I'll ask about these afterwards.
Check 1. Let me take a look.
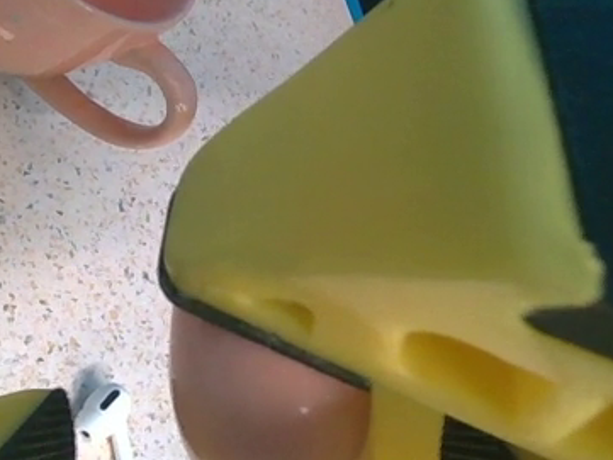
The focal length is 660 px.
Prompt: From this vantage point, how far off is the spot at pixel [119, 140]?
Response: About 23.3 cm from the camera.

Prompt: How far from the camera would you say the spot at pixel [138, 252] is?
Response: Roughly 28.2 cm from the viewpoint.

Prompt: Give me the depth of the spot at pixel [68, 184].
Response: The camera is 25.8 cm from the spot at pixel [68, 184].

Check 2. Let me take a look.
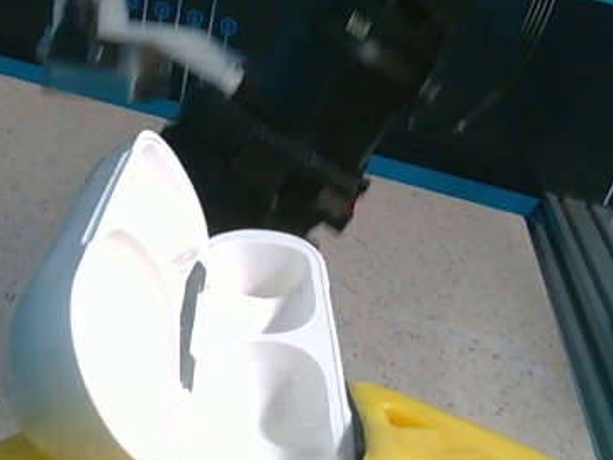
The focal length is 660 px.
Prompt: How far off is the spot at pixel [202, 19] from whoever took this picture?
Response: The spot at pixel [202, 19] sits about 67.6 cm away.

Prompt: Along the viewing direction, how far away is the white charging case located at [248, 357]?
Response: 8.0 cm.

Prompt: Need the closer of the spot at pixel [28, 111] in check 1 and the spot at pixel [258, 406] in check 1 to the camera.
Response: The spot at pixel [258, 406] in check 1, I think.

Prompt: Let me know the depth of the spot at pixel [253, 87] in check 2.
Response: It's 21.7 cm away.

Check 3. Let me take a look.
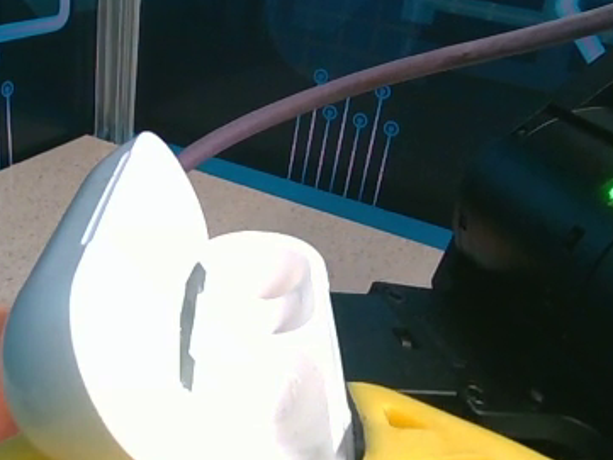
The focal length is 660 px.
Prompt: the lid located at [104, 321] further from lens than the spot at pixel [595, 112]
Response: No

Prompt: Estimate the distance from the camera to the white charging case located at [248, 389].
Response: Around 7.8 cm.

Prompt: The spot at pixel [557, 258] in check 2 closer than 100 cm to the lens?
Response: Yes

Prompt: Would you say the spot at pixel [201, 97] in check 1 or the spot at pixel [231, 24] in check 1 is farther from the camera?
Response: That would be the spot at pixel [231, 24] in check 1.

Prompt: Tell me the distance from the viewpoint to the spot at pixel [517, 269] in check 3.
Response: Looks like 16.5 cm.

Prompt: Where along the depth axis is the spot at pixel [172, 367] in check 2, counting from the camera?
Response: Estimated at 7.3 cm.

